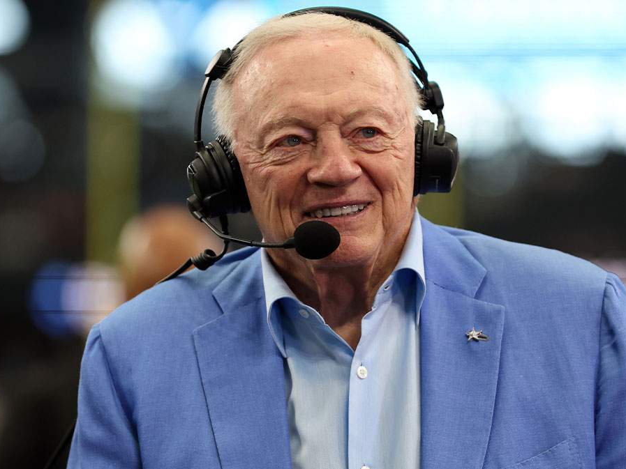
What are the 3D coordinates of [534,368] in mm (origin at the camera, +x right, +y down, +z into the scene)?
(366, 222, 2599)

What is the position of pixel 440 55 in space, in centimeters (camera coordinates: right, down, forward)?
(57, -80, 699)

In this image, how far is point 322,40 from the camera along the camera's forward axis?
2666mm

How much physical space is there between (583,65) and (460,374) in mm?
4671

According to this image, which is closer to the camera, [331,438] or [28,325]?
[331,438]

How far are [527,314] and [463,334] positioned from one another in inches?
4.6

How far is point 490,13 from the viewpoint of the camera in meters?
7.12

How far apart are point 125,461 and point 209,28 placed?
4.74 m

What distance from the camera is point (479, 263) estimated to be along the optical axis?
9.65ft

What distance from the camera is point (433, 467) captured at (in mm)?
2438

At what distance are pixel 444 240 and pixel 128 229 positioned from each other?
3.78 meters

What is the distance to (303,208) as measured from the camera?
2.69m

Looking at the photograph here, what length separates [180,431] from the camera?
8.48ft

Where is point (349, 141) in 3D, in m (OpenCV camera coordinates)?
(0.06, -0.16, 2.65)

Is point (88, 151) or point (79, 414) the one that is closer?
point (79, 414)

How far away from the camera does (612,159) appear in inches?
273

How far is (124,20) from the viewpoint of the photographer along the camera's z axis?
23.9 feet

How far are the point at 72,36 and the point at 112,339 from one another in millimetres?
4616

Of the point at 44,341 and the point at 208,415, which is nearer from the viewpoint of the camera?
the point at 208,415

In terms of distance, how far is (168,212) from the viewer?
6.05 m

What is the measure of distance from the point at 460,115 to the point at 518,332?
4.38 metres
